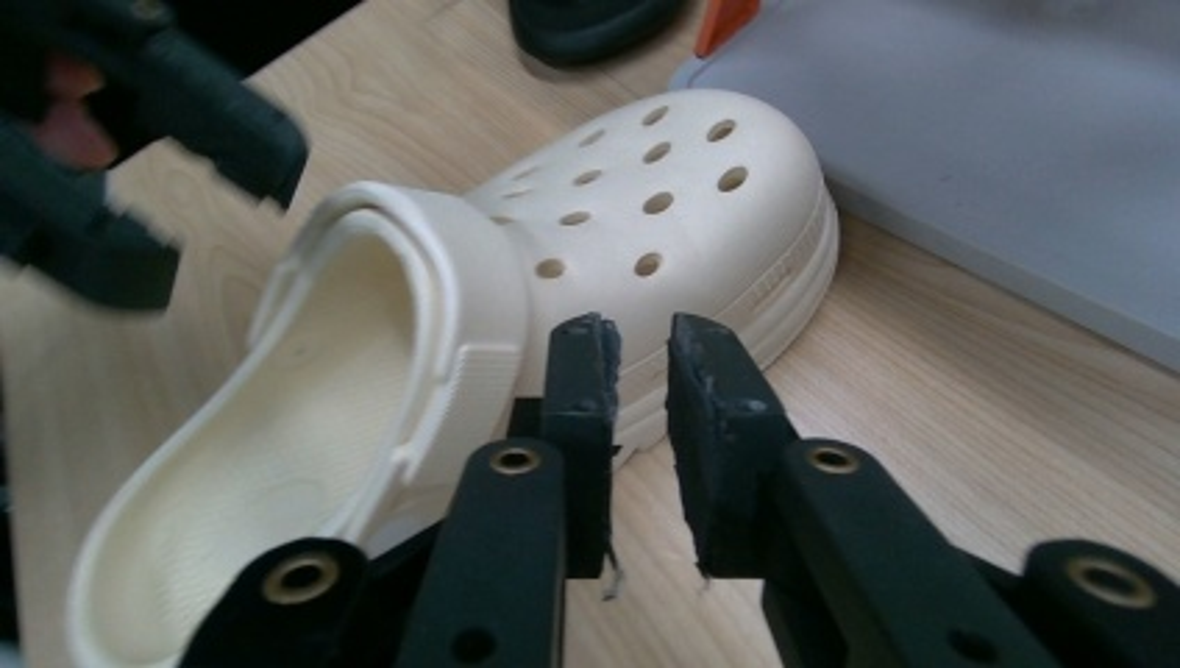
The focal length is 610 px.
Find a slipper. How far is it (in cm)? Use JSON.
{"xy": [658, 218], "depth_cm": 16.6}
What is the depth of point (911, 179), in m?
0.220
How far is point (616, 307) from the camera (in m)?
0.155
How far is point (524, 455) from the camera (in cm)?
7.2
